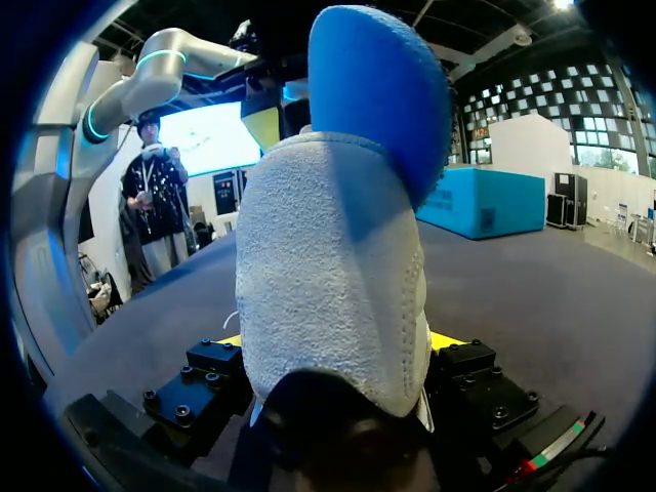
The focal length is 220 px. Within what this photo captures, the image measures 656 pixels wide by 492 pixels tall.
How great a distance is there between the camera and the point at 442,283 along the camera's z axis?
9.03 inches

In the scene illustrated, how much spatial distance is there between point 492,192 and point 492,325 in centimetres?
32.2

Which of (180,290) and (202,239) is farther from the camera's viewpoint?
(202,239)

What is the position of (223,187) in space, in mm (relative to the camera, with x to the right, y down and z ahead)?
(-2528, -1390, 3975)

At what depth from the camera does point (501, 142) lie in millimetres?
3789

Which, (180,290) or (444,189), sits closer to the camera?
(180,290)

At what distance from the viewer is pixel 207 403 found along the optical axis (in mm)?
43

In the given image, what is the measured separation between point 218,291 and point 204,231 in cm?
376.4

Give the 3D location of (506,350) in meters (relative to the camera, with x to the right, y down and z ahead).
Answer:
(0.121, 0.072, 0.112)

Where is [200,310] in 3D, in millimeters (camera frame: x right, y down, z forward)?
(-168, 69, 210)

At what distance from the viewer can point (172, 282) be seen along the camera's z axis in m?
0.295

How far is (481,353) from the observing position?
0.064 meters

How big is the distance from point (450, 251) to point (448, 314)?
0.184 meters

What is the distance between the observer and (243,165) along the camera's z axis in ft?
5.386

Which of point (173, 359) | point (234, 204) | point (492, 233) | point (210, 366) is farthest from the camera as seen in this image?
point (234, 204)

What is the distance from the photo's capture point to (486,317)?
0.155 meters

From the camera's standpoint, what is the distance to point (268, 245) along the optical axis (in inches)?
2.11

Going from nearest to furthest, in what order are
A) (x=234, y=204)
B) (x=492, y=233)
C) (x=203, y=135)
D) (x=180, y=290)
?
1. (x=180, y=290)
2. (x=492, y=233)
3. (x=203, y=135)
4. (x=234, y=204)

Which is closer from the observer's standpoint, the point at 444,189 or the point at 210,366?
the point at 210,366

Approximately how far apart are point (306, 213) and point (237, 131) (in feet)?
6.632

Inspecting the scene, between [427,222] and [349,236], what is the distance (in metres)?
0.556

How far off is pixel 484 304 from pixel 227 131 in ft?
6.742

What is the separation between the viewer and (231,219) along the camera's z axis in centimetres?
417.3
